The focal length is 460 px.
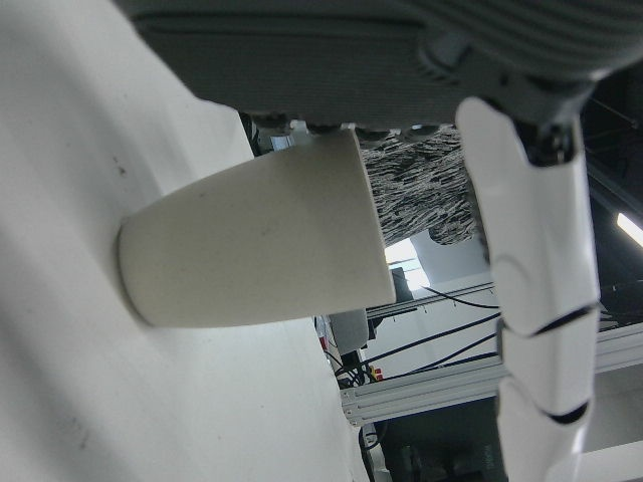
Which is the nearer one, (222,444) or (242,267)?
(242,267)

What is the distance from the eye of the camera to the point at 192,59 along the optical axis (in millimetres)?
81

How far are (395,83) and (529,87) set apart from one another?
0.081 feet

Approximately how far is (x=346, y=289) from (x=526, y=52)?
125 mm

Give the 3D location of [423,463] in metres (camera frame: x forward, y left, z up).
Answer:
(1.262, -0.273, -0.611)

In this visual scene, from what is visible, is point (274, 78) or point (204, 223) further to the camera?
point (204, 223)

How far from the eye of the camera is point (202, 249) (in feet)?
0.58

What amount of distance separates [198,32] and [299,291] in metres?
0.12

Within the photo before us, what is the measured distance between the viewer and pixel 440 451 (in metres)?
1.24

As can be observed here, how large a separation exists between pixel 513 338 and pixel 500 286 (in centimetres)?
1.1

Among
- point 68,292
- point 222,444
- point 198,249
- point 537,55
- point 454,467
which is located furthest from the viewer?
point 454,467

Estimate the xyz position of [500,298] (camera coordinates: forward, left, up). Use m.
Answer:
(0.088, -0.034, -0.011)

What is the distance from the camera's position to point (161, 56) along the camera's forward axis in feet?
0.27

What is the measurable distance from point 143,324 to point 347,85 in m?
0.15

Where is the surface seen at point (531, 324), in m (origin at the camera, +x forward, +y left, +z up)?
(0.084, -0.038, -0.015)

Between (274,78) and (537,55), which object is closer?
(537,55)

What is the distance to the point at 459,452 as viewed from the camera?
1238 millimetres

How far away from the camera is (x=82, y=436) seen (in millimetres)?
146

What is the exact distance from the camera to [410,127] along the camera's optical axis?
0.10 m

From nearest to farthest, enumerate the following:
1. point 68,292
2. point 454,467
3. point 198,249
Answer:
point 68,292
point 198,249
point 454,467

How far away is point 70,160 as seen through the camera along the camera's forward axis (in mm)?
176

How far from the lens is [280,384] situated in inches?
16.10

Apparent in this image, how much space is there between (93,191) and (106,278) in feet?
0.12
